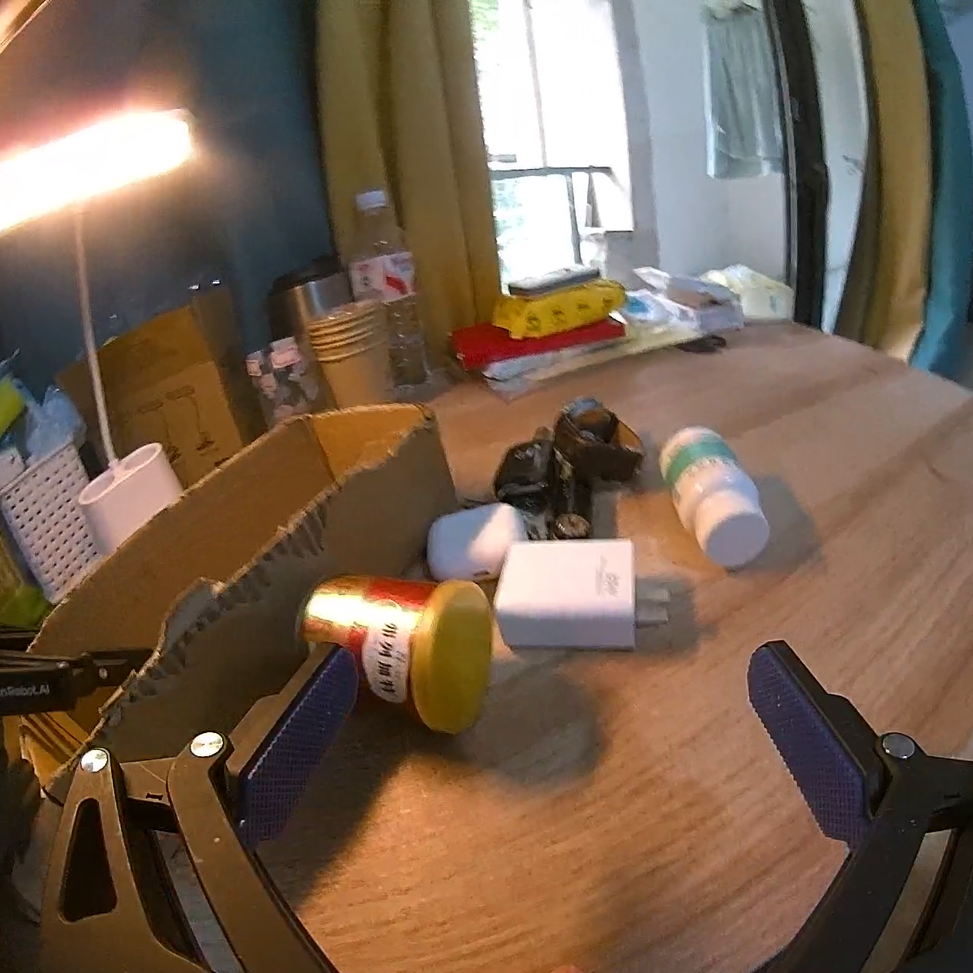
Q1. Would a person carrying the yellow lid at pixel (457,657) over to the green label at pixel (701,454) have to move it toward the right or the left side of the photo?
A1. right

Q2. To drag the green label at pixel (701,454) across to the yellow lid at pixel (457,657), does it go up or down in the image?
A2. down

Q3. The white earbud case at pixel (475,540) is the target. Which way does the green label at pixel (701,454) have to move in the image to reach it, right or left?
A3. left

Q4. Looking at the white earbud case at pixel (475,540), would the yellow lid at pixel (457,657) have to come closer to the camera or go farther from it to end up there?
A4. farther

